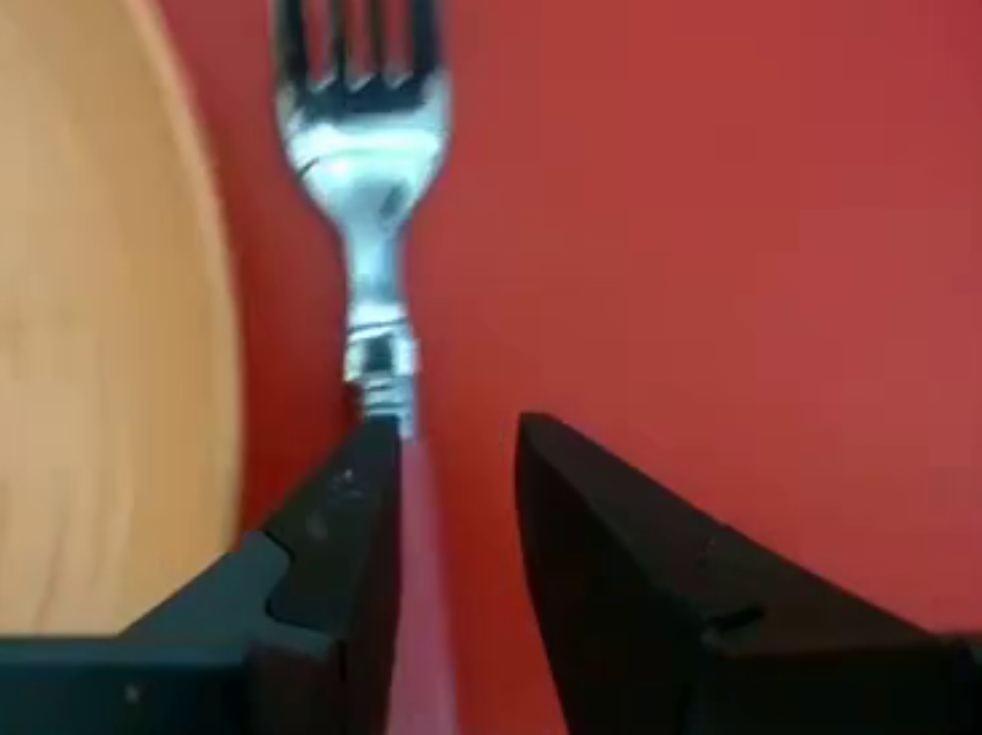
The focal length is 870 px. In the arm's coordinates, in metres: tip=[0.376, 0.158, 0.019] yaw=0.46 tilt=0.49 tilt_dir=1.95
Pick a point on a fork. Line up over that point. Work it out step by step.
Fork: at (360, 119)
Going straight down, the gripper lands at: (436, 460)
Error right in the image ≈ -0.011 m
Error up in the image ≈ 0.054 m
Image right, in the arm's axes = (cos(yaw), sin(yaw)) = (cos(0.46), sin(0.46)) = (0.896, 0.444)
Image up, in the arm's axes = (-sin(yaw), cos(yaw)) = (-0.444, 0.896)
Move = error right × image right + error up × image up = -0.011 × (0.896, 0.444) + 0.054 × (-0.444, 0.896) = (-0.034, 0.044) m
Target = tip + move = (0.376, 0.158) + (-0.034, 0.044) = (0.342, 0.202) m
Length of the move = √((-0.034)² + 0.044²) = 0.056 m
Lined up before the move (within 0.02 m)? 0.056 ≥ 0.02, so no
